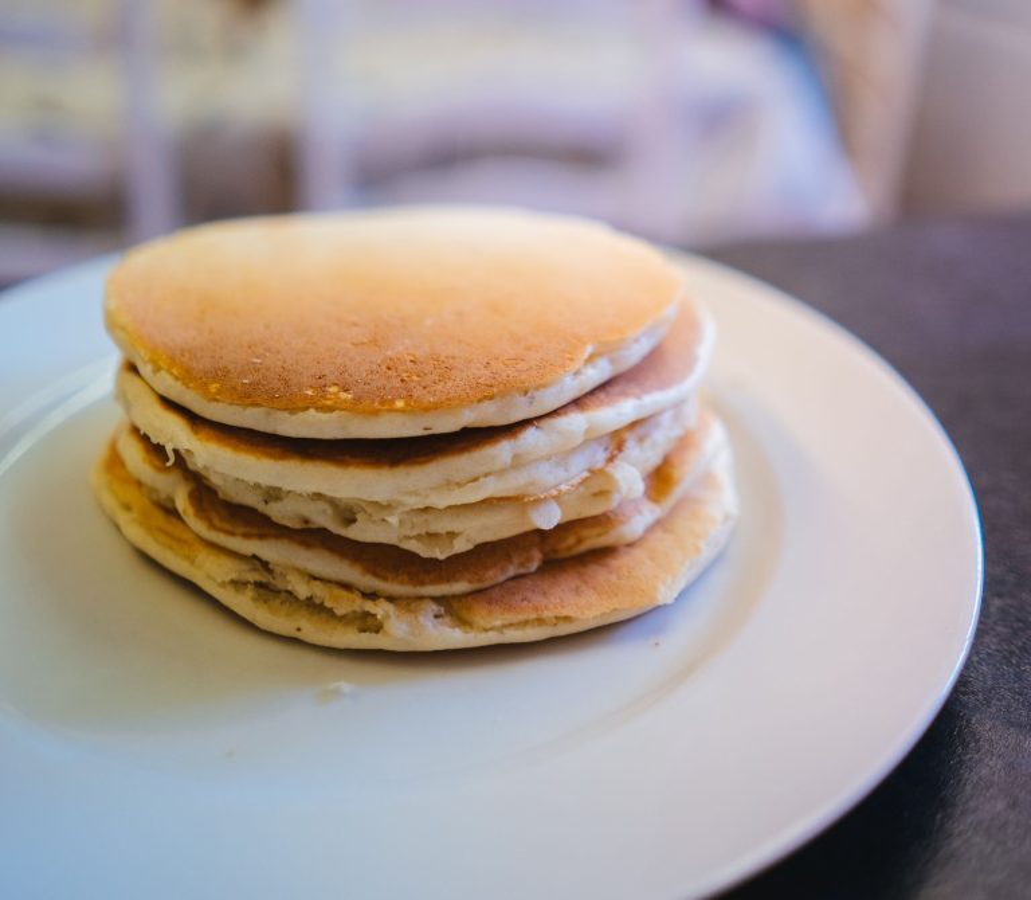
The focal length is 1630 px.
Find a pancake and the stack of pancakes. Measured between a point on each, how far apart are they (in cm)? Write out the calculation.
Pancake: pixel (438, 618), depth ≈ 35.5 cm
Stack of pancakes: pixel (416, 423), depth ≈ 34.4 cm
Gap across the image ≈ 4.3 cm
Depth gap = 35.5 − 34.4 = 1.1 cm
Distance = √(gap across the image² + depth gap²) = √(4.3² + 1.1²) = 4.4 cm
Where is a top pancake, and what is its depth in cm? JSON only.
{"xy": [388, 317], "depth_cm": 37.8}
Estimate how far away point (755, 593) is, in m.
0.364
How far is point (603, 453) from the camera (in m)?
0.372
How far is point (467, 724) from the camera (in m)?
0.330
